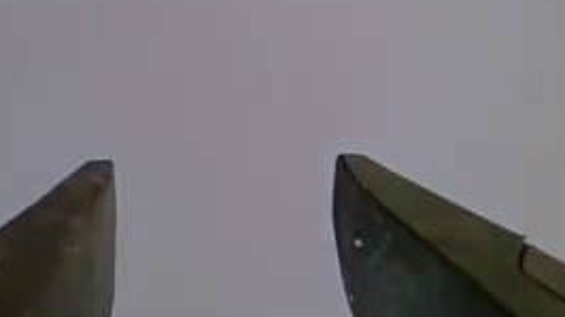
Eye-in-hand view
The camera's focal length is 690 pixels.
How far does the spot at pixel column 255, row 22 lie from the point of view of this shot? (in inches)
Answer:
10.5 in
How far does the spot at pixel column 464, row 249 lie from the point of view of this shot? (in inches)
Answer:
3.2 in
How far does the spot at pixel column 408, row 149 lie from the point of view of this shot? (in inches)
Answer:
10.4 in
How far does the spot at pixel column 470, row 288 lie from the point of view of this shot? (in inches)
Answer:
2.9 in
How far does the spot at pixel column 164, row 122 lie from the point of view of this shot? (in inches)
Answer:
10.1 in
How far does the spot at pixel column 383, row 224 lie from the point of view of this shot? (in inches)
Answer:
3.6 in
